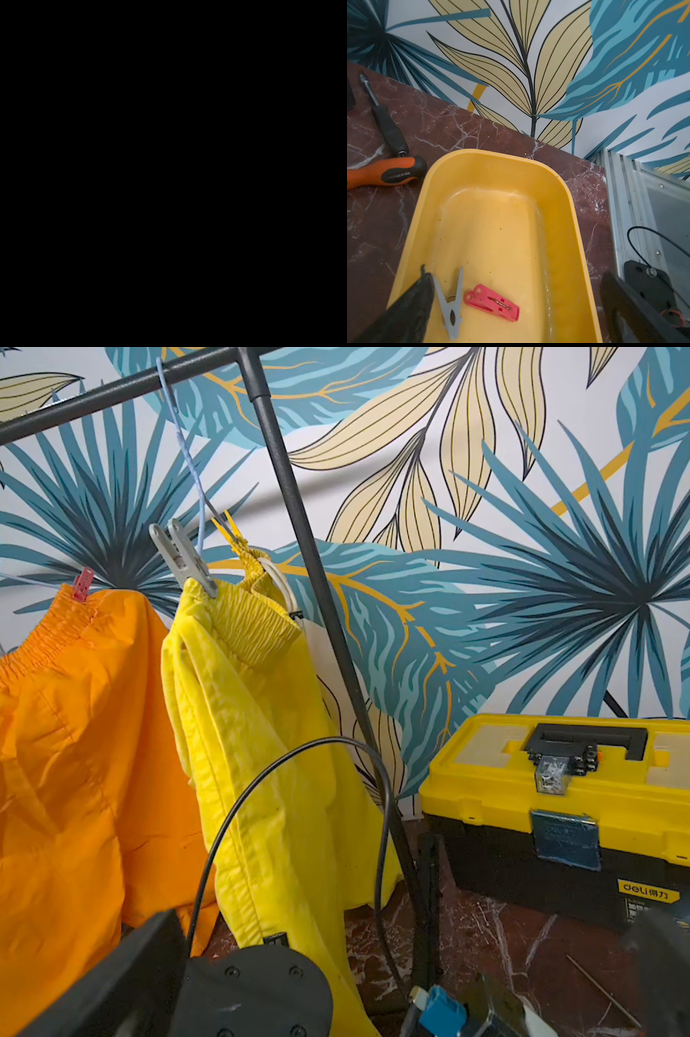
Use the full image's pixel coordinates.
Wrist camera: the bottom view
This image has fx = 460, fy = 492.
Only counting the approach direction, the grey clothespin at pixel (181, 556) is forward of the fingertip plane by 24.4cm.
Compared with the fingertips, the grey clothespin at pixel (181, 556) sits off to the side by 15.2cm to the left.
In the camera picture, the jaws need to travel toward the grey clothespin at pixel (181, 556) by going up.
